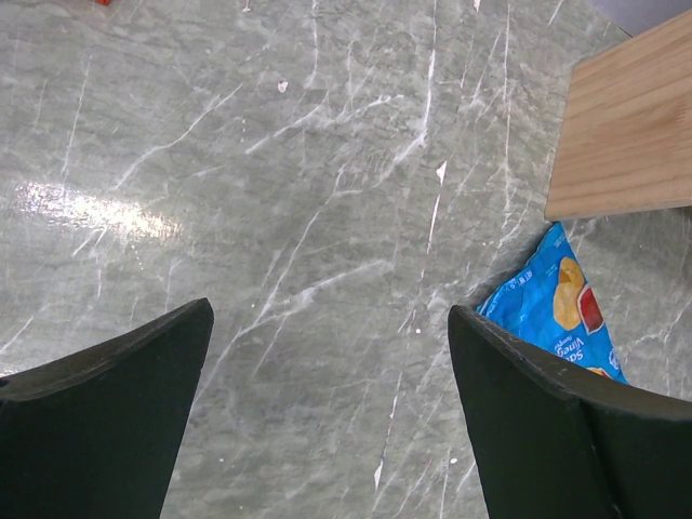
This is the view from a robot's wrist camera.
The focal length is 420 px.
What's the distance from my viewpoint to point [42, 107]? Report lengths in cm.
29.2 centimeters from the camera.
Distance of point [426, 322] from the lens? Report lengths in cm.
About 42.0 centimeters from the camera.
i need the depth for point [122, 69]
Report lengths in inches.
Its depth is about 12.3 inches.
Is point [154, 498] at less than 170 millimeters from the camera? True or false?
True.
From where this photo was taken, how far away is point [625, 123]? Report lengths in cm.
About 43.0 centimeters from the camera.
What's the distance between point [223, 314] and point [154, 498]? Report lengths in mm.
Roughly 238 millimeters in a straight line.
